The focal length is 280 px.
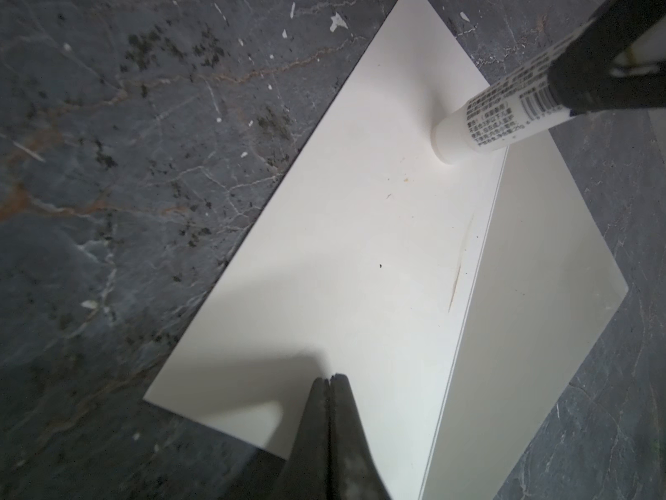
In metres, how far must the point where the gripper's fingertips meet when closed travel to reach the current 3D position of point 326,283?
0.036

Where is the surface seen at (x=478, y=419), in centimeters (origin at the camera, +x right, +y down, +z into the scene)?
(6.9, 7.5, 13.8)

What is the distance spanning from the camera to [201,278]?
3.38 inches

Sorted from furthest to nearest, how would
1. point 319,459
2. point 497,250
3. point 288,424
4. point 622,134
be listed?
point 622,134, point 497,250, point 288,424, point 319,459

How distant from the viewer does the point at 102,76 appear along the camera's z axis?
0.258 feet

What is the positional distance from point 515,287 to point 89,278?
0.195 m

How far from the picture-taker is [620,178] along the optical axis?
0.933 ft

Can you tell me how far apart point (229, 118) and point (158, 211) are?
38 mm

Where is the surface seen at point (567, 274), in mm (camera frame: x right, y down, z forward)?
(166, 16, 200)

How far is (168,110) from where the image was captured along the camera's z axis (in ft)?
0.283

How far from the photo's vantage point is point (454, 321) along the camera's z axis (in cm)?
13.7

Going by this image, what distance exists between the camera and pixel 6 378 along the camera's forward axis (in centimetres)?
6.4

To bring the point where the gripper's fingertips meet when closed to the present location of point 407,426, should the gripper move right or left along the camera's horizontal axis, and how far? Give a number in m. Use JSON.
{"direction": "right", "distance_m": 0.032}

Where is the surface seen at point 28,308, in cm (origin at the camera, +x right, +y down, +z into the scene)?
(-7.3, 1.3, 6.7)

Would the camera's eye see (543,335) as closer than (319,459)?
No

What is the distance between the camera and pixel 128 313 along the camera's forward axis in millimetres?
76

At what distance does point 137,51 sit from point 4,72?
1.25 inches

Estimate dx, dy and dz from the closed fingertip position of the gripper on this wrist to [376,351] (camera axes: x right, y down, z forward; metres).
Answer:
(0.019, -0.009, 0.017)

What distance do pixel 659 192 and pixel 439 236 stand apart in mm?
419

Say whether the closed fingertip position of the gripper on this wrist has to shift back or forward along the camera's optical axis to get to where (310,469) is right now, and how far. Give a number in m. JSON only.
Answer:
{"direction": "back", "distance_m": 0.029}

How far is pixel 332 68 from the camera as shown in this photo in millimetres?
120

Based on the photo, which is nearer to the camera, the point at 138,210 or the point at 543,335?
the point at 138,210

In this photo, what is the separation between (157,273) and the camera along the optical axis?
8.0 centimetres

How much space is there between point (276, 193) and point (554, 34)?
0.321 meters

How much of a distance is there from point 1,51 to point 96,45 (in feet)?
0.068

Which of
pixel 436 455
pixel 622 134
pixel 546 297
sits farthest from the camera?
pixel 622 134

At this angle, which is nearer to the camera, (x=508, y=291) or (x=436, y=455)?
(x=436, y=455)
